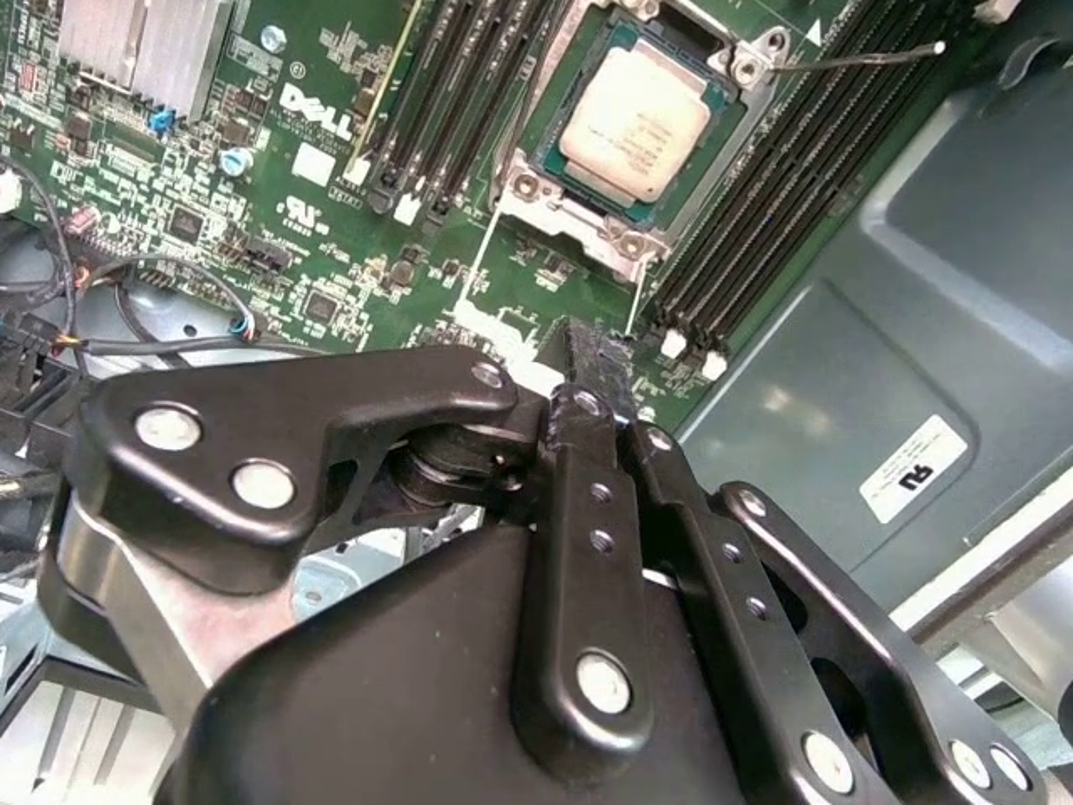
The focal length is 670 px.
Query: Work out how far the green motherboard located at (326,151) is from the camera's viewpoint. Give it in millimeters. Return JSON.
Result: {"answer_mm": 241}
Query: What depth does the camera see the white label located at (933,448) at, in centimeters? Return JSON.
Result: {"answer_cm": 17.6}
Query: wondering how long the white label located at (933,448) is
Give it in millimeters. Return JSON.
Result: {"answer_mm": 30}
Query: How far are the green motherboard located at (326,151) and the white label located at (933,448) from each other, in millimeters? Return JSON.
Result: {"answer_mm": 220}
